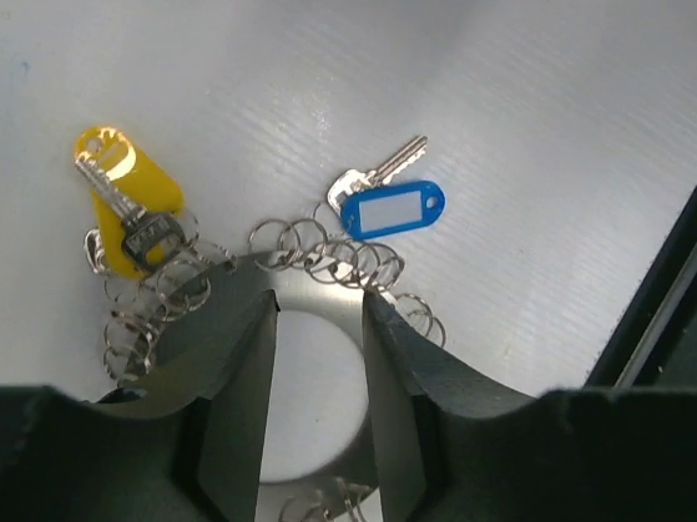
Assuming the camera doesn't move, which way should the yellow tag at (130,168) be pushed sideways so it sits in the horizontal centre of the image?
right

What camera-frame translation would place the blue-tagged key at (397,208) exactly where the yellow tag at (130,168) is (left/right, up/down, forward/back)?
11.0 cm to the left, then 1.4 cm up, then 2.3 cm back

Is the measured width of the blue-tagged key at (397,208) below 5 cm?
yes

